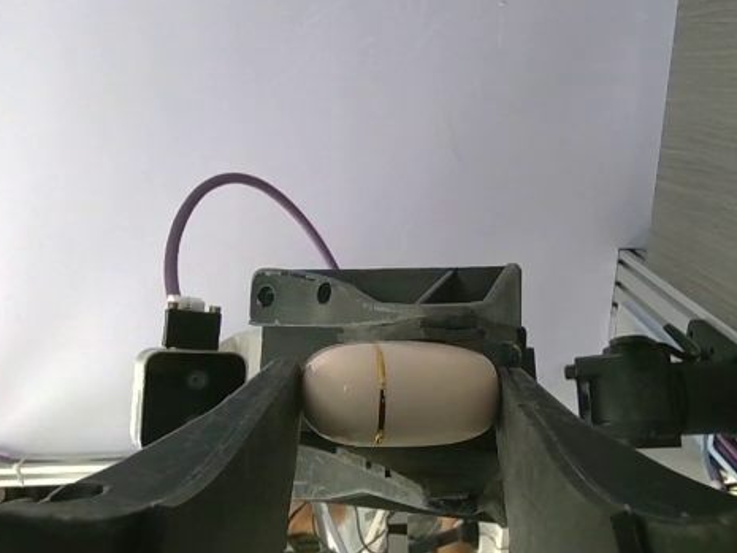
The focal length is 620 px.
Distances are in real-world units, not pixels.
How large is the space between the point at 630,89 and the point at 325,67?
355 mm

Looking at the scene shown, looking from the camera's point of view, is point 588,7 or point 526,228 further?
point 526,228

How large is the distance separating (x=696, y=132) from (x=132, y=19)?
0.601m

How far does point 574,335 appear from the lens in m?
0.810

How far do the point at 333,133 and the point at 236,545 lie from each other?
678 millimetres

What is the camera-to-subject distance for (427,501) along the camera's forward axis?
15.4 cm

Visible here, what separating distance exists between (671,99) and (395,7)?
1.029ft

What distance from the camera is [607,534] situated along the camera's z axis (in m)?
0.059

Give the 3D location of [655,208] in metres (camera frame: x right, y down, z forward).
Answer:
(0.322, -0.077, 0.677)

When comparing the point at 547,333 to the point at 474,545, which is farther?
the point at 474,545

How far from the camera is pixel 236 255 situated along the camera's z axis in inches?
30.78

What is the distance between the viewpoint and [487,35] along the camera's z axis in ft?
2.301

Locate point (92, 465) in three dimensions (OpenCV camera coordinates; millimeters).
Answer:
(-375, 257, 857)

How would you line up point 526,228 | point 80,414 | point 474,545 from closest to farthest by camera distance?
point 526,228 < point 80,414 < point 474,545

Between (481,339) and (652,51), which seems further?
(652,51)

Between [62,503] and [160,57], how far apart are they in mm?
724

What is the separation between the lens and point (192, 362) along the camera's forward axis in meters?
0.254

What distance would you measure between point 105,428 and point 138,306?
7.45 inches

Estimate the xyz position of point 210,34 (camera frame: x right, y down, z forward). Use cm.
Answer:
(-17.3, -26.6, 70.3)

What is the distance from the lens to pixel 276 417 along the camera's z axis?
0.375ft

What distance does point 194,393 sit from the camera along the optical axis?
253mm

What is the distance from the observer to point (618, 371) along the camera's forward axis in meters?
0.471

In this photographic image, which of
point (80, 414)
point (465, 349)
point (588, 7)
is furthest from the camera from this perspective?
point (80, 414)
